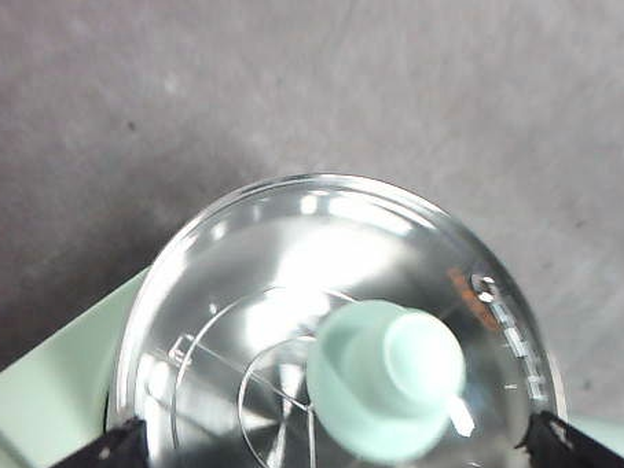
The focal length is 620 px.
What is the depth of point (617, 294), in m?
0.47
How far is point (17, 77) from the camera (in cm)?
35.3
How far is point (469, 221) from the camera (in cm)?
43.8
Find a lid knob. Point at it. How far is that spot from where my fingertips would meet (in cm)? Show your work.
Where the fingertips would meet: pixel (345, 434), depth ≈ 12.3 cm
Lid knob: pixel (386, 363), depth ≈ 16.8 cm
Ahead = object depth − fingertip depth = 16.8 − 12.3 = 4.5 cm
Right of the fingertips ≈ 1.2 cm
Down from the fingertips ≈ -0.8 cm
Total distance = √(ahead² + right² + down²) = √(4.5² + 1.2² + (-0.8)²) = 4.7 cm
